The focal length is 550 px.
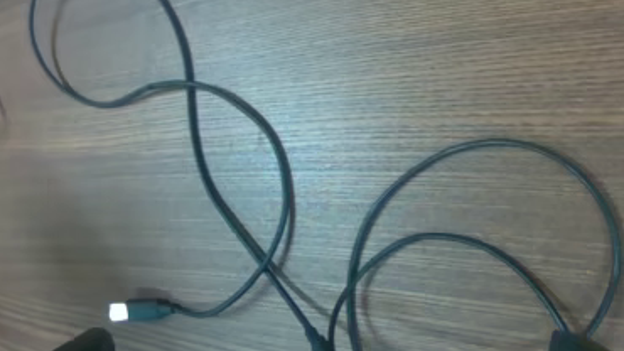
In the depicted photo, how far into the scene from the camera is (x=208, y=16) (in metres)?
0.373

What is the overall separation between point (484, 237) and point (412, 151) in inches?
2.33

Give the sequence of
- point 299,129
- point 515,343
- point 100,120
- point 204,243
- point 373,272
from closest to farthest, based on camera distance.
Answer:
point 515,343 < point 373,272 < point 299,129 < point 204,243 < point 100,120

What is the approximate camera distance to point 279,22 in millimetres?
343

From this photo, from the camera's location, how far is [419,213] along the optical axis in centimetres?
29.1

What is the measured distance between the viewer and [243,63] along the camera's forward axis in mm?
356

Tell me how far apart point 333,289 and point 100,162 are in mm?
217

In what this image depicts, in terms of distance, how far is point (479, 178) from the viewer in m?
0.275

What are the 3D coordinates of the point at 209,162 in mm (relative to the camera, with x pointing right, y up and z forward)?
(-67, 9, 367)

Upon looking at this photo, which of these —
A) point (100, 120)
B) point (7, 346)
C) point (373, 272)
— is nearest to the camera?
point (373, 272)

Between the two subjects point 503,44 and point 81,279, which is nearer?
point 503,44

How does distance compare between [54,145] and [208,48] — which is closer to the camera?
[208,48]

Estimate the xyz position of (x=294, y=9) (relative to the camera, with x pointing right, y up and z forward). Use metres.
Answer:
(-0.011, 0.103, 0.338)

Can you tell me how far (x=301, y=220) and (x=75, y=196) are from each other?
0.209 m

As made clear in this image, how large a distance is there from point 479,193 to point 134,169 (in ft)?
0.821

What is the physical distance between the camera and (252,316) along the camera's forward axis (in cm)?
34.6

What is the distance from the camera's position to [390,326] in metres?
0.298

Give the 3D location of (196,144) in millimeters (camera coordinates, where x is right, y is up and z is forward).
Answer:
(-77, 21, 372)

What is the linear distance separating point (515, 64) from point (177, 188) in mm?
234

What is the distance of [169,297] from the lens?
1.252 feet

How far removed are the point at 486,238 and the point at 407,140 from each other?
6.6 centimetres

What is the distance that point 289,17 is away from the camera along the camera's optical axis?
13.37 inches
